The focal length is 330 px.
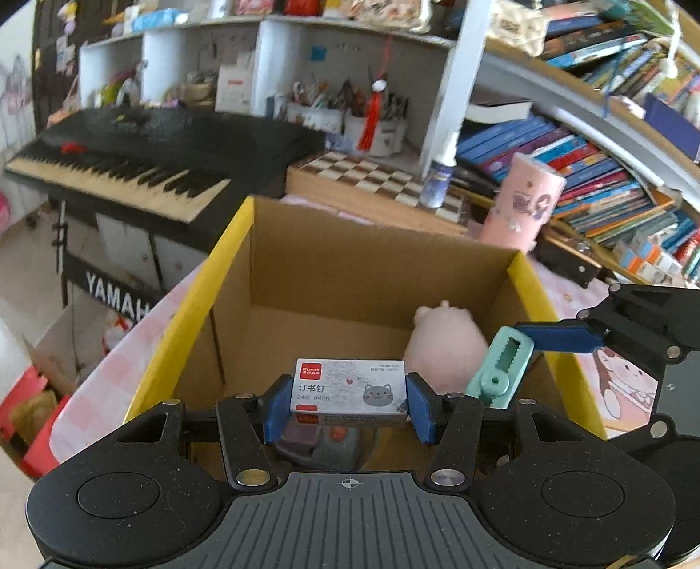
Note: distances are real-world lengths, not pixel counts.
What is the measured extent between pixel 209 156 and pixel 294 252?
1.182ft

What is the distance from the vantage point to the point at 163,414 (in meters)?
0.080

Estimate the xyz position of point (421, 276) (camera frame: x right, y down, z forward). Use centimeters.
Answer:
(6.1, -0.7, 27.8)

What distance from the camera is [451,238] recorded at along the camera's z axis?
10.11 inches

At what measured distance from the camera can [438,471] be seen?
0.192 ft

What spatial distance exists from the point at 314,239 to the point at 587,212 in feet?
1.991

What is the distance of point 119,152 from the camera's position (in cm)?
50.8

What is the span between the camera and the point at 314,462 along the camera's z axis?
18.3 centimetres

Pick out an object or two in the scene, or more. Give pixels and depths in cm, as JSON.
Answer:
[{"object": "open cardboard box", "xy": [377, 265], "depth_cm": 27.4}, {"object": "staple box", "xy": [349, 393], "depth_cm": 13.7}, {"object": "pink plush toy", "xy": [444, 345], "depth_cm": 22.7}]

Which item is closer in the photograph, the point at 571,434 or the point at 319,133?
the point at 571,434

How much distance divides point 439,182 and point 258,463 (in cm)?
43.6

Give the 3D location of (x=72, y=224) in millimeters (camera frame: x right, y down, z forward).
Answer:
(-1488, -343, 1295)

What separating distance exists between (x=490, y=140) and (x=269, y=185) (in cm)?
41.4

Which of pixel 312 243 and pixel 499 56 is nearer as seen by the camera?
pixel 312 243

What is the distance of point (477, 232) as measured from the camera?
20.45 inches

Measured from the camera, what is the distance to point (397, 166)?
2.286 ft

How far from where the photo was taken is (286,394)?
126mm

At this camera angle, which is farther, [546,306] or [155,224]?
[155,224]
